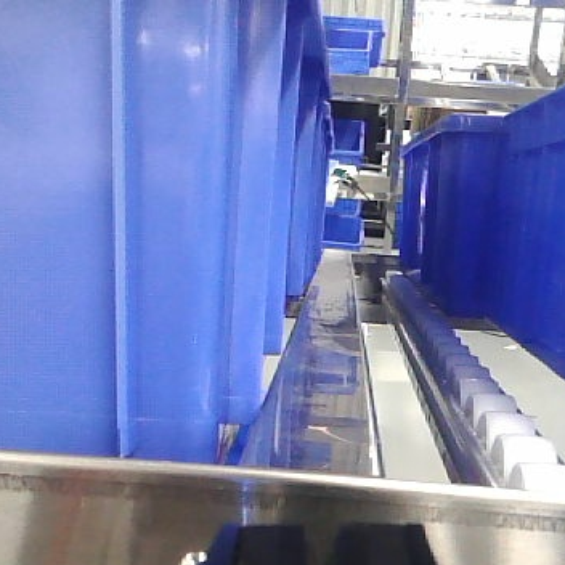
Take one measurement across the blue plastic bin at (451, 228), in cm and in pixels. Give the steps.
Real size: about 16.2 cm
Edge pixels: (450, 313), (454, 116)
Size in pixels = sqrt((454 - 450)^2 + (313 - 116)^2) = 197 px
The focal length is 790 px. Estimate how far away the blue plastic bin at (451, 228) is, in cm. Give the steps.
Depth = focal length * real size / size in pixels = 790 * 16.2 / 197 = 65.0 cm
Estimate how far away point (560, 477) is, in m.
0.254
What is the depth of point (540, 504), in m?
0.200
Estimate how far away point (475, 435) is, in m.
0.330
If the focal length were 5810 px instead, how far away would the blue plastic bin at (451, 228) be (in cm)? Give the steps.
Depth = focal length * real size / size in pixels = 5810 * 16.2 / 197 = 477.8 cm
